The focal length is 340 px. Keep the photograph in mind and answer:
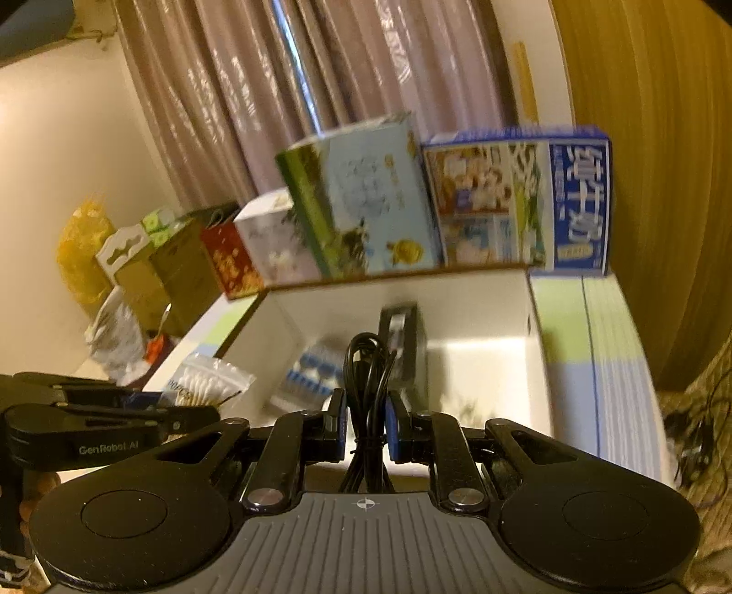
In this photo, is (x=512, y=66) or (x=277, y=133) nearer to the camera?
(x=512, y=66)

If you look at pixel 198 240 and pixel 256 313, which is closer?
pixel 256 313

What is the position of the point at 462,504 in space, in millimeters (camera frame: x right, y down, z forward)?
(18, 35, 54)

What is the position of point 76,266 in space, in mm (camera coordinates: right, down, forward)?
(-1320, -227, 1140)

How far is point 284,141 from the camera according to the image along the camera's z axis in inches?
54.36

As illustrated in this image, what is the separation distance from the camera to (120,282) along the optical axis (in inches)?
43.42

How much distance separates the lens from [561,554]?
0.122ft

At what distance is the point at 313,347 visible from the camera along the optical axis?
1.555 ft

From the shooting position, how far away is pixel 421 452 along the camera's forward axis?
0.301ft

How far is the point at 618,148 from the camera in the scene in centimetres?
39.6

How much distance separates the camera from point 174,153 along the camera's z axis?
1.575 m

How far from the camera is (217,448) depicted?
7.1cm

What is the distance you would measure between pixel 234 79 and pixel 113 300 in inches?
42.65

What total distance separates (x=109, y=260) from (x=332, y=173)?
4.362 ft

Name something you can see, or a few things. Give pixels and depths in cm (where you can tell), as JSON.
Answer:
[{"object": "swab bag", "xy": [208, 382], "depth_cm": 21.5}, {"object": "bundled black cable", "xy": [368, 379]}]

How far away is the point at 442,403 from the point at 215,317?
20.09 inches

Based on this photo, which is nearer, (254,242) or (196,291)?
(254,242)

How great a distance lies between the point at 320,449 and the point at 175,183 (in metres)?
2.082
